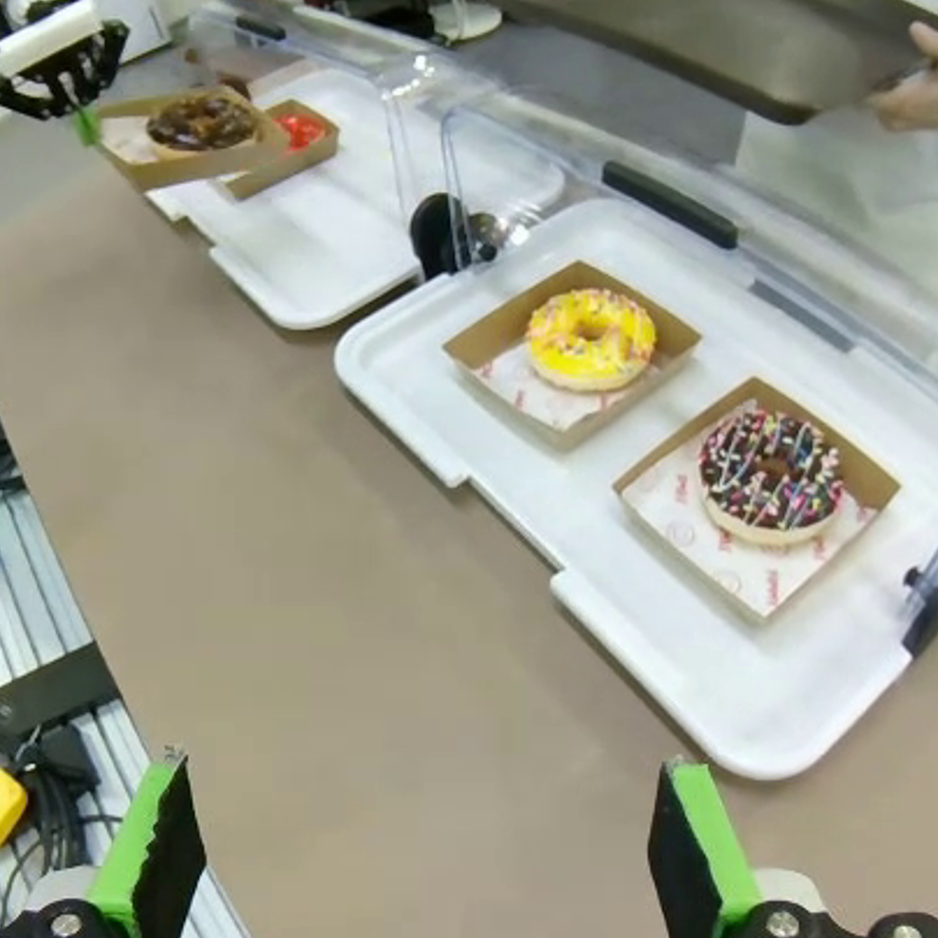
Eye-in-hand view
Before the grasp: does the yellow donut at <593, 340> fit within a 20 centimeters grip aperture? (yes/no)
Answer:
yes
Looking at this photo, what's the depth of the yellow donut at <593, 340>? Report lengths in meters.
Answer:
Looking through the camera, the yellow donut at <593, 340> is about 0.588 meters away.
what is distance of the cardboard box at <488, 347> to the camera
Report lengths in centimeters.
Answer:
The cardboard box at <488, 347> has a depth from the camera of 62.0 centimeters.
